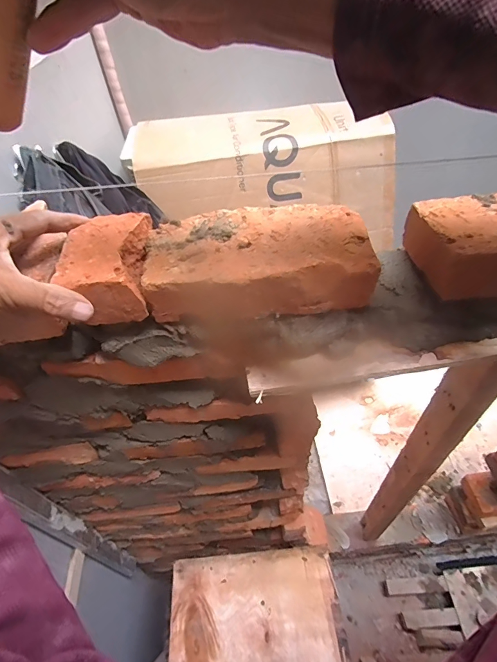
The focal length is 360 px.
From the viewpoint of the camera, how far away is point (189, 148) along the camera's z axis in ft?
3.33

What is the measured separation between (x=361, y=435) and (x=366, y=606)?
51.9cm

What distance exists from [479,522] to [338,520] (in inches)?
14.50

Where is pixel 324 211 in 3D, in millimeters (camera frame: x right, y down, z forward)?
(71, -112, 335)

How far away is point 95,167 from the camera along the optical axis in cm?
78.3

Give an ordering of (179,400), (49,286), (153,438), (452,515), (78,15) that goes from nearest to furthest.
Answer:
(78,15), (49,286), (179,400), (153,438), (452,515)

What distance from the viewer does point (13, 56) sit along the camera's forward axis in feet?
0.64

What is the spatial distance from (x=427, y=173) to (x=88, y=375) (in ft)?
3.26

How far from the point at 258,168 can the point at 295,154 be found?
4.28 inches

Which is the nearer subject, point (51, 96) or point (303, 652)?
point (303, 652)

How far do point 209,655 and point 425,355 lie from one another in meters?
0.71

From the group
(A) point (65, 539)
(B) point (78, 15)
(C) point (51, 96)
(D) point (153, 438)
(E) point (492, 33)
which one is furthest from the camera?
(C) point (51, 96)

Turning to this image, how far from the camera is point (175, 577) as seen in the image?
76.0 cm

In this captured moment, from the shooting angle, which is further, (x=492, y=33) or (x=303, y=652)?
(x=303, y=652)

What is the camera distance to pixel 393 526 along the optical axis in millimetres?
1050

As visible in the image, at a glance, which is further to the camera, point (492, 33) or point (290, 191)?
point (290, 191)

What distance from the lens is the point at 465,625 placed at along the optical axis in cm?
105.8

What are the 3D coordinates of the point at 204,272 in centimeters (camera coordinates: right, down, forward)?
(-3.6, -4.8, 29.1)

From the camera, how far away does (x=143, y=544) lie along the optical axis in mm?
801

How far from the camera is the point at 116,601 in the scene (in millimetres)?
838

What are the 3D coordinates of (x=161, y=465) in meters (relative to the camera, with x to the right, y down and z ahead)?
(-0.124, 0.191, 0.521)

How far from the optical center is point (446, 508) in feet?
3.47

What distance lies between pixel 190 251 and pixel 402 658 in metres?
1.35
